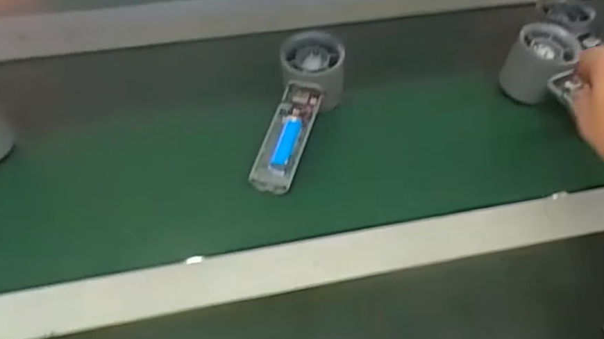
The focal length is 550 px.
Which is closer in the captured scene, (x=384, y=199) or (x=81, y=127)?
(x=81, y=127)

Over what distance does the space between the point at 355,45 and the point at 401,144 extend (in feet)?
0.413

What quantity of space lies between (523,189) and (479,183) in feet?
0.152

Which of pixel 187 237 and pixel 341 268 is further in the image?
pixel 187 237

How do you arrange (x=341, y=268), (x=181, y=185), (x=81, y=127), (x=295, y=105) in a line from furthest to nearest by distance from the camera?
(x=181, y=185), (x=81, y=127), (x=295, y=105), (x=341, y=268)

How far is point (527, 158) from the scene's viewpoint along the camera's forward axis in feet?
1.912

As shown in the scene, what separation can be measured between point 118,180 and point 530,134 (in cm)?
43.1

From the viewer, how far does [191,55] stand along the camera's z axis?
60.3cm

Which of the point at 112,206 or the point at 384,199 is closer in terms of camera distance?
the point at 112,206

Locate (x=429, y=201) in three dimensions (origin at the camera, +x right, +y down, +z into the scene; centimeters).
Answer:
(14.6, 3.6, 63.5)

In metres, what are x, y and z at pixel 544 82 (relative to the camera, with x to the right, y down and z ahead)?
(0.223, -0.080, 0.508)

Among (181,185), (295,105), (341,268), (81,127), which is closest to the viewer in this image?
(341,268)

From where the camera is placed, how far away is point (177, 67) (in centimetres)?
59.6

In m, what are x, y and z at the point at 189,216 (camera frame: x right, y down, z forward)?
(-0.125, 0.052, 0.613)

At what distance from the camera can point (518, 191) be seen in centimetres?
58.9

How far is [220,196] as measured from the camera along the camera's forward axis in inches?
24.82

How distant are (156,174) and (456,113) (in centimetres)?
33.7

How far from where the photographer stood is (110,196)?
22.16 inches

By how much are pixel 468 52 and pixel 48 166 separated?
0.445 meters

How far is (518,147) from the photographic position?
1.930ft

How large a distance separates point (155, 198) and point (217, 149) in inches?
3.54

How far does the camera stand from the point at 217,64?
2.038ft

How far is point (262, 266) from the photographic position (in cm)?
39.7
